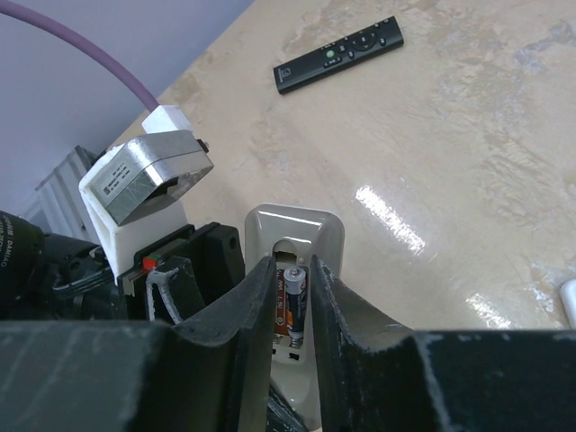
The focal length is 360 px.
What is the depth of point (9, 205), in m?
0.535
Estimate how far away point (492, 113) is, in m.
0.334
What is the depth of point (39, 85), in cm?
44.7
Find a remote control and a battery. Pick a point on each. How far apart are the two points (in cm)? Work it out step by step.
Remote control: pixel (379, 38), depth ≈ 39.1 cm
Battery: pixel (294, 274), depth ≈ 16.4 cm
Difference across the image ≈ 24.7 cm
Depth difference = 39.1 - 16.4 = 22.7 cm
Straight-line distance = √(difference across the image² + depth difference²) = √(24.7² + 22.7²) = 33.5 cm
